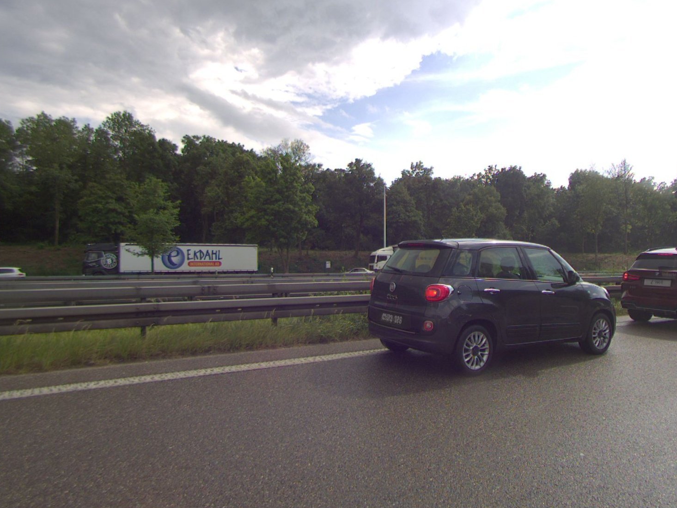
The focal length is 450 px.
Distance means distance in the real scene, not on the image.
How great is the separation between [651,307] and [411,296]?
6591 mm

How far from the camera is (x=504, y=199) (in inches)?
2943

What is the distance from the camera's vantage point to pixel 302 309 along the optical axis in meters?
7.63

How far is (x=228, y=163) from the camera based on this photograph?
56493 mm

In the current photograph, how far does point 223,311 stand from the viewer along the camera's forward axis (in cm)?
703

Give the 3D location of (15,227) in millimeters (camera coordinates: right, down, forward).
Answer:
(-49385, -3900, 72293)

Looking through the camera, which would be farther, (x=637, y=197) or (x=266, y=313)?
(x=637, y=197)

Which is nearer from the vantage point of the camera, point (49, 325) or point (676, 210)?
point (49, 325)

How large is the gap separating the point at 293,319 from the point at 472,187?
6566 centimetres

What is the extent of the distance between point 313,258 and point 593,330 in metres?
61.5

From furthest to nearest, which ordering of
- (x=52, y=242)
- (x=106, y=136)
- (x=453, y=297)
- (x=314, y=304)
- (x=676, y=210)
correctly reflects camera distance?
(x=676, y=210) → (x=106, y=136) → (x=52, y=242) → (x=314, y=304) → (x=453, y=297)

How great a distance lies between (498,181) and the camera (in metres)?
74.9

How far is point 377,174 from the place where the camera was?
7093cm

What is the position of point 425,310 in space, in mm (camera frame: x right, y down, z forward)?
(1036, 637, 5327)

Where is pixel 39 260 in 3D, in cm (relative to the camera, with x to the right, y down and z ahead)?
(-3521, 66, 5557)

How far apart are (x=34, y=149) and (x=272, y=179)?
37795 mm

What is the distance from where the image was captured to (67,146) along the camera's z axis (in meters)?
63.4

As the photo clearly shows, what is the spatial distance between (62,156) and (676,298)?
6576cm

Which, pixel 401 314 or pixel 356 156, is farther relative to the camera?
pixel 356 156

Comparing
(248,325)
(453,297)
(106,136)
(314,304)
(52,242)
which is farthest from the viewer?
(106,136)

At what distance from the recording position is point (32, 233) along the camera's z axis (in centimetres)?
7533

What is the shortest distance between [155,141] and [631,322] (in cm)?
6306

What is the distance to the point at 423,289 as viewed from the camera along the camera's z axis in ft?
17.8
